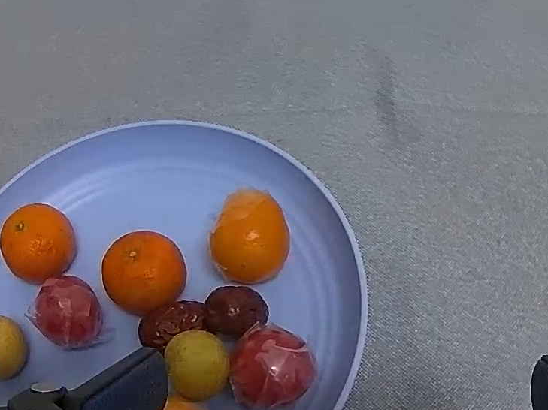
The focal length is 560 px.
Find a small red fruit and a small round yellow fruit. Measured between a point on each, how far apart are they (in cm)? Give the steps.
Small red fruit: at (273, 370), depth ≈ 20.3 cm
Small round yellow fruit: at (1, 343), depth ≈ 20.7 cm
Difference across the image ≈ 12.2 cm
Depth difference = 20.7 - 20.3 = 0.4 cm
Straight-line distance = √(difference across the image² + depth difference²) = √(12.2² + 0.4²) = 12.2 cm
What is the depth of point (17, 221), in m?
0.231
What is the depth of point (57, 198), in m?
0.264
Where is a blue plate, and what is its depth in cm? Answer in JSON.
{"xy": [165, 177], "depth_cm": 27.7}
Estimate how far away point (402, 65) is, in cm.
33.9
